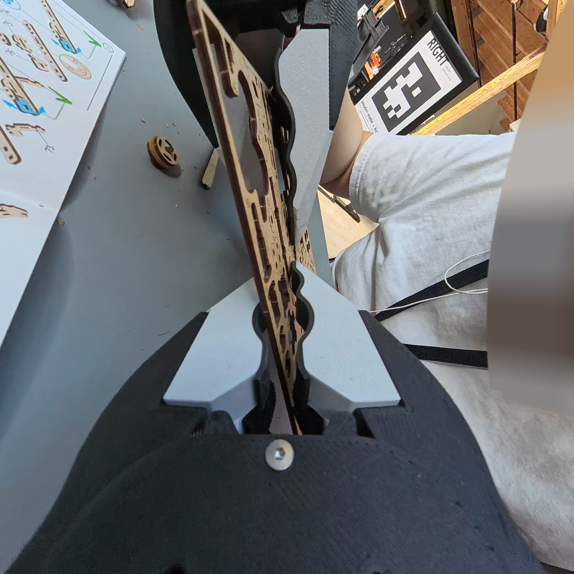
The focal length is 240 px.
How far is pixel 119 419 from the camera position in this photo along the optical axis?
60mm

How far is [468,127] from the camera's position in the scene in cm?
484.7

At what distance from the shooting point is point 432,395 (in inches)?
2.57

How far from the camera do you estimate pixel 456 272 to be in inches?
10.72

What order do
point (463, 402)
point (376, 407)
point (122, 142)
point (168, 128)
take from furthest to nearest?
point (463, 402) → point (168, 128) → point (122, 142) → point (376, 407)

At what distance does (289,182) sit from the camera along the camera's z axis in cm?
14.3

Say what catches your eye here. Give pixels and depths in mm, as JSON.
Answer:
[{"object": "flat laser-cut wooden sheet", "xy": [245, 198], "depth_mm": 80}, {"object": "grey table", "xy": [124, 279], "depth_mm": 130}, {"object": "small wooden strip", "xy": [209, 170], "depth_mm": 205}, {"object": "white shirt", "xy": [435, 217], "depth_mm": 302}, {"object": "open instruction booklet", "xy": [46, 124], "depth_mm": 122}, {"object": "small wooden wheel", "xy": [163, 152], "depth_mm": 163}]

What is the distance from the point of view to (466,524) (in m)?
0.041

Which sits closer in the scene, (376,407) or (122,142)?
(376,407)

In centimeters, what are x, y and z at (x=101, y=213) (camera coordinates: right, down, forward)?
(-10.2, -4.1, 13.2)

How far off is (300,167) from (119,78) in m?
0.156

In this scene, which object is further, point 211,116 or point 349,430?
point 211,116

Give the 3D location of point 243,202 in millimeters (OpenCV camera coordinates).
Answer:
(-14, -27, 78)

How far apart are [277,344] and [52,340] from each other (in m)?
0.095

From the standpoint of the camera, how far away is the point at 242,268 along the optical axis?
20.0 centimetres

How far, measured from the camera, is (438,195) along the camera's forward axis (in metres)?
0.304

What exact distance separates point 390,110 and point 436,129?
477.5 centimetres

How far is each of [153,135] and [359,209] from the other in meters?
0.308
